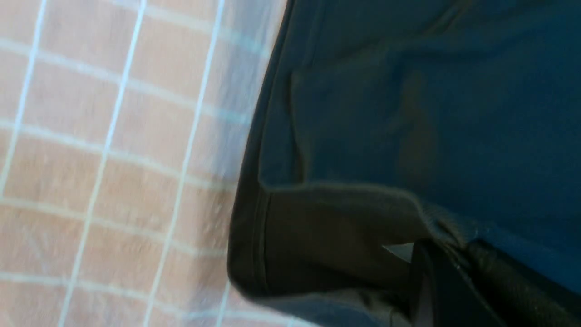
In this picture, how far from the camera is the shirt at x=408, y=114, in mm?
225 mm from the camera.
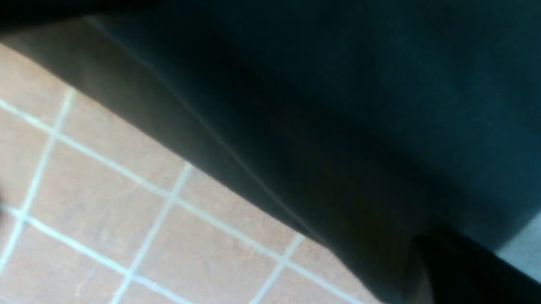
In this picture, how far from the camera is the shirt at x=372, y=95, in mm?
130 mm from the camera.
